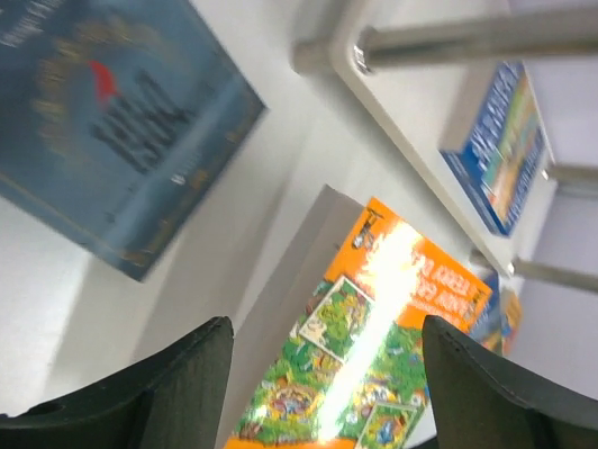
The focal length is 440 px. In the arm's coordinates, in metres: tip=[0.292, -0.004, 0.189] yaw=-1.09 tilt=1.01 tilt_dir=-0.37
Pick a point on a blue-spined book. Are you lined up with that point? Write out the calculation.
Blue-spined book: pixel (106, 111)
Where the gripper would land if lowered straight down: (114, 255)
Error right in the image ≈ 0.002 m
Error up in the image ≈ 0.078 m
Image right, in the arm's axes = (cos(yaw), sin(yaw)) = (cos(-1.09), sin(-1.09)) = (0.462, -0.887)
Image up, in the arm's axes = (-sin(yaw), cos(yaw)) = (0.887, 0.462)
Move = error right × image right + error up × image up = 0.002 × (0.462, -0.887) + 0.078 × (0.887, 0.462) = (0.070, 0.034) m
Target = tip + move = (0.292, -0.004) + (0.070, 0.034) = (0.362, 0.030) m
Distance to move = √(0.070² + 0.034²) = 0.078 m
Lined up (within 0.02 m)? 0.078 ≥ 0.02, so no
